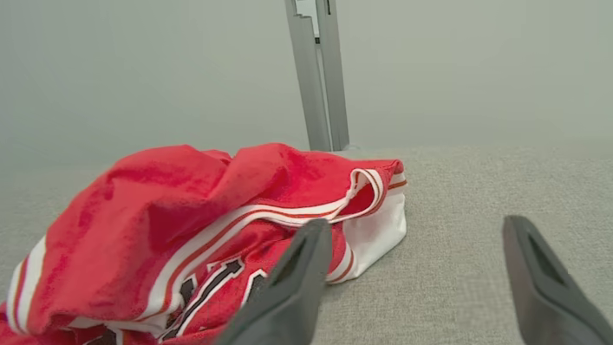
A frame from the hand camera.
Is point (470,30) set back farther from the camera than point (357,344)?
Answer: yes
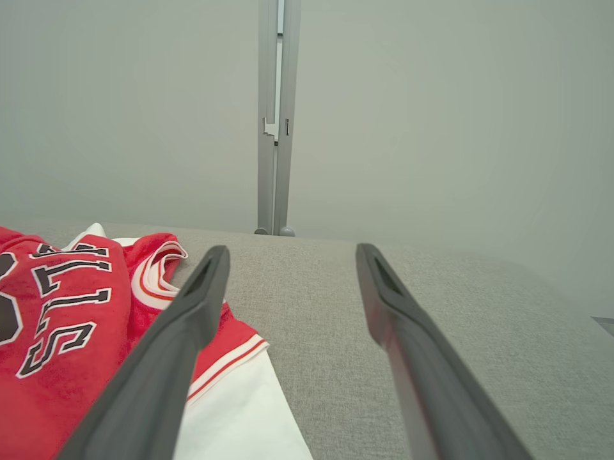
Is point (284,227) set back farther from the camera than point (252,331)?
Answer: yes
